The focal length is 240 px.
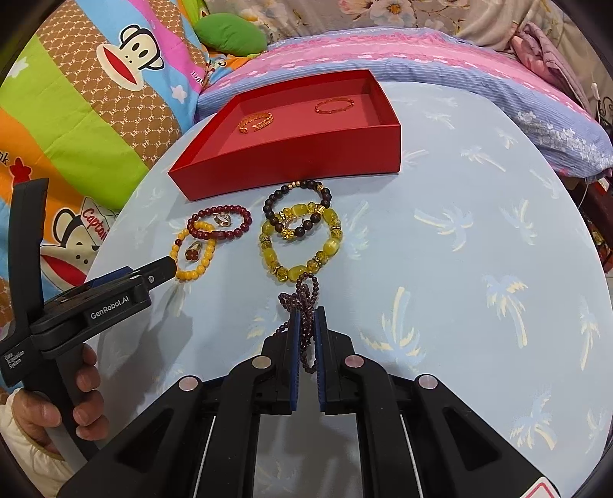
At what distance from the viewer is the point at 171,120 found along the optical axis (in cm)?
40.9

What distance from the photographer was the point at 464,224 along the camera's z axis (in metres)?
0.158

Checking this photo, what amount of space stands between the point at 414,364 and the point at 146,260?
0.279 meters

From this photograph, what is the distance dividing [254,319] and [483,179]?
242mm

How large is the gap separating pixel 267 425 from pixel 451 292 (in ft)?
0.479

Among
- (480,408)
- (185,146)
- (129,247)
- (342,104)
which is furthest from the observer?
(185,146)

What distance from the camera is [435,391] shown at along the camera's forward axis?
0.059 metres

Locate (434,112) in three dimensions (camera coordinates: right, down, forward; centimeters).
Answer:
(18.0, -20.6, 25.6)

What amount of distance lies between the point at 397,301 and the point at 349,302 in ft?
0.103

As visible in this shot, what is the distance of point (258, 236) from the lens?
20.2 cm

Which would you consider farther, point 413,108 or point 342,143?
point 413,108

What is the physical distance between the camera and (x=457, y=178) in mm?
184

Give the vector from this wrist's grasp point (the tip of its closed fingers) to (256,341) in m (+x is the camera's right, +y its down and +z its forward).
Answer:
(-0.036, 0.020, 0.023)

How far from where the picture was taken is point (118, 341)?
177 mm

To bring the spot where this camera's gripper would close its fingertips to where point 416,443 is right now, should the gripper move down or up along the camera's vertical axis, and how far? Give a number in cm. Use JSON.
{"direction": "down", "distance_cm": 2.1}

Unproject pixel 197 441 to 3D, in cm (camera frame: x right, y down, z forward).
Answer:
(-3.3, 5.5, 5.0)

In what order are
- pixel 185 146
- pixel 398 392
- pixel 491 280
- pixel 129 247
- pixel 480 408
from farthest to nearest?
pixel 185 146 → pixel 129 247 → pixel 491 280 → pixel 480 408 → pixel 398 392

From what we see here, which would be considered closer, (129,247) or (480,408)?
(480,408)

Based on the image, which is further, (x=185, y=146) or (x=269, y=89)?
(x=185, y=146)

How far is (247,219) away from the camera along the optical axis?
0.211m

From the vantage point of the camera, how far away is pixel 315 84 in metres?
0.322

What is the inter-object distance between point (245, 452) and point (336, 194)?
0.651 feet

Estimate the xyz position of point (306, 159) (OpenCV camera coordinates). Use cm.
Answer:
(-0.1, -8.8, 20.0)

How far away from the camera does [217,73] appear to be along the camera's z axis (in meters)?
0.568

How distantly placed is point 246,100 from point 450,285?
1.395ft

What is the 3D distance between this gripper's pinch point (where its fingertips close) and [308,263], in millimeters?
52

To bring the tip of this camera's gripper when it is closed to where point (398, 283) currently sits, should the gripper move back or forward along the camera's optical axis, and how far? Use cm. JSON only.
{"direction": "forward", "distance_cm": 2.0}
